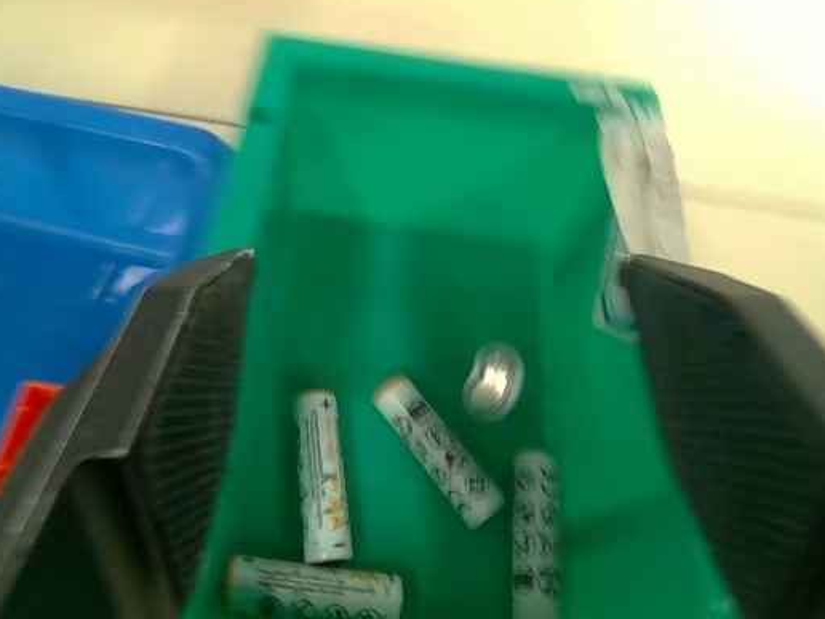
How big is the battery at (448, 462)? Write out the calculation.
Real size ≈ 5.2 cm
Edges: (387, 381), (488, 515)
Size in the image = sqrt((488 - 387)^2 + (515 - 381)^2) = 168 px
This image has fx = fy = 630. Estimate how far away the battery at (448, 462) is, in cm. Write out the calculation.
Distance = focal length * real size / size in the image = 630 * 5.2 / 168 = 19.5 cm
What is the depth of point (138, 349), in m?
0.066
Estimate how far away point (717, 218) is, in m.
0.257
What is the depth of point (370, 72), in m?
0.191
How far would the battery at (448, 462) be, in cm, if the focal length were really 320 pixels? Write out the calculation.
Distance = focal length * real size / size in the image = 320 * 5.2 / 168 = 9.9 cm
